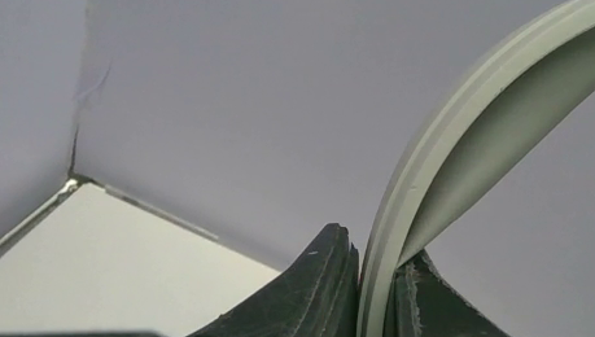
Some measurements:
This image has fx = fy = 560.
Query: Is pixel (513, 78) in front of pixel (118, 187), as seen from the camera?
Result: Yep.
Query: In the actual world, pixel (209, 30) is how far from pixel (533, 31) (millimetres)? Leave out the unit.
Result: 546
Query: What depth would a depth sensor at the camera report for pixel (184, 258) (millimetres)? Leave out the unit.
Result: 755
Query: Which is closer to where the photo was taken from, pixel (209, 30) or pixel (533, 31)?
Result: pixel (533, 31)
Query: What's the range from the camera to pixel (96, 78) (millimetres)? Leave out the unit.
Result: 720
